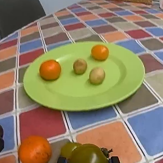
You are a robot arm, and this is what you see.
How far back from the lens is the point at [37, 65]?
Maybe 35.7 centimeters.

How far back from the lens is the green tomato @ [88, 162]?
Maybe 10.3 centimeters.

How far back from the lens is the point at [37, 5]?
Maybe 117.7 centimeters.

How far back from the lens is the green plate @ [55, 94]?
Maybe 28.5 centimeters.

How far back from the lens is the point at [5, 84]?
Maybe 34.9 centimeters.

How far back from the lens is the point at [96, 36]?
Maybe 49.1 centimeters.

